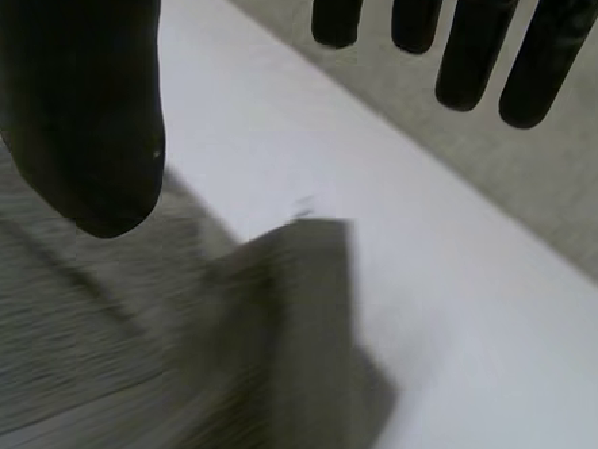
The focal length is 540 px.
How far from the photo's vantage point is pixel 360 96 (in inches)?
25.58

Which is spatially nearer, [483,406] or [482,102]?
[483,406]

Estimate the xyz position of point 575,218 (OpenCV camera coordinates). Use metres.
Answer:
(0.297, -0.006, 0.555)

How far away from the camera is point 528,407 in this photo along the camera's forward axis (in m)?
0.330

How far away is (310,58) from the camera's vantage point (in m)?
0.671

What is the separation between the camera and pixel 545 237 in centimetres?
57.6

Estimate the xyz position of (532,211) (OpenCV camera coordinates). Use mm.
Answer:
(259, -14, 576)

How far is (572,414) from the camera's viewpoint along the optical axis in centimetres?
34.5

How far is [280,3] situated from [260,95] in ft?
0.710

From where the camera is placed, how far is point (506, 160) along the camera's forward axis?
0.577 metres

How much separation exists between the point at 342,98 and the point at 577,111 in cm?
25.8

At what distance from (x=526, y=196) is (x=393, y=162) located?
159mm

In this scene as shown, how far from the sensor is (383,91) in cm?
63.2

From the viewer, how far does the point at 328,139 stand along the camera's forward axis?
0.518m

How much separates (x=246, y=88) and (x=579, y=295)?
1.262ft

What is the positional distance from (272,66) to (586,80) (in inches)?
13.16

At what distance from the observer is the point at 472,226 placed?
1.709 ft

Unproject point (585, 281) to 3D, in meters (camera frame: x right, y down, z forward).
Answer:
(0.302, 0.061, 0.549)

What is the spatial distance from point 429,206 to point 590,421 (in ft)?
0.754
